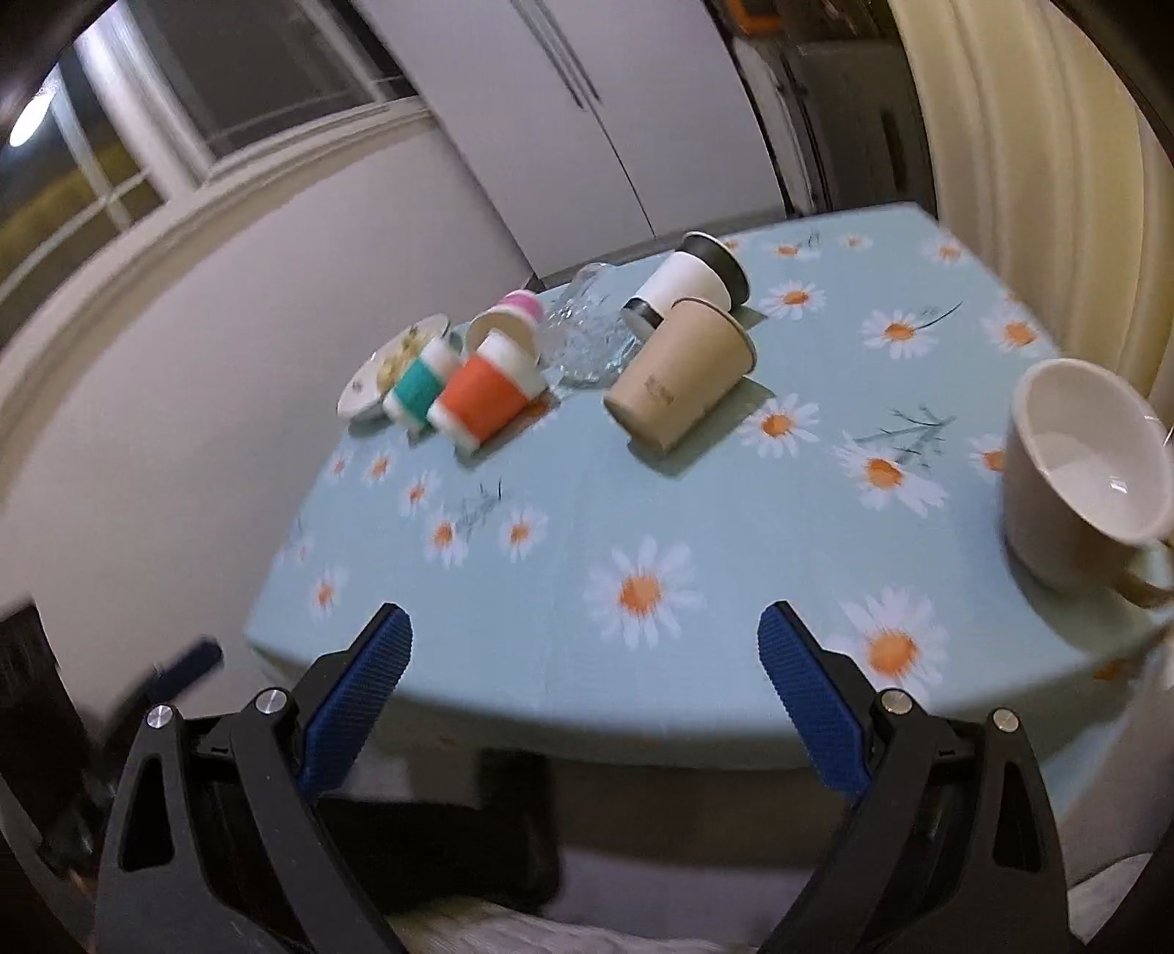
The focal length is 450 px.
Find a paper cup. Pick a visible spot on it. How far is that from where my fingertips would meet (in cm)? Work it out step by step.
Where the fingertips would meet: pixel (584, 612), depth ≈ 12.9 cm
Paper cup: pixel (499, 379), depth ≈ 35.2 cm
Ahead = object depth - fingertip depth = 35.2 - 12.9 = 22.3 cm
Right of the fingertips ≈ -6.7 cm
Down from the fingertips ≈ -12.5 cm
Straight-line distance = sqrt(ahead^2 + right^2 + down^2) = sqrt(22.3^2 + (-6.7)^2 + (-12.5)^2) = 26.4 cm
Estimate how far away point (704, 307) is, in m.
0.26
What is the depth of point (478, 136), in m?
1.21
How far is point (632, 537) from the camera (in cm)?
26.0
